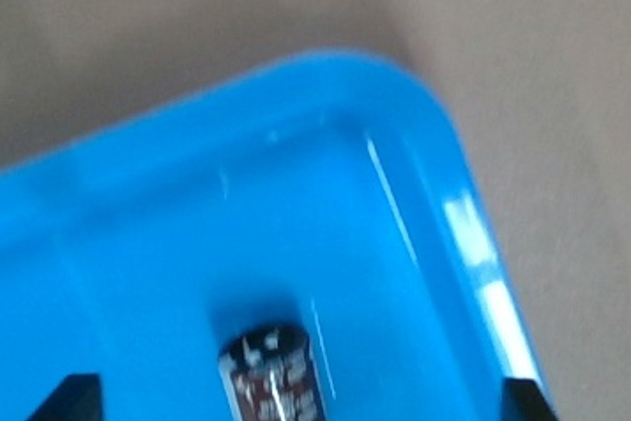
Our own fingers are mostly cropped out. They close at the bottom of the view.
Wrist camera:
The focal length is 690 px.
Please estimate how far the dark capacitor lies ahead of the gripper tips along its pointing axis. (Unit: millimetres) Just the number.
42
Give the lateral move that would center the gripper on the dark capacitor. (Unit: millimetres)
10 left
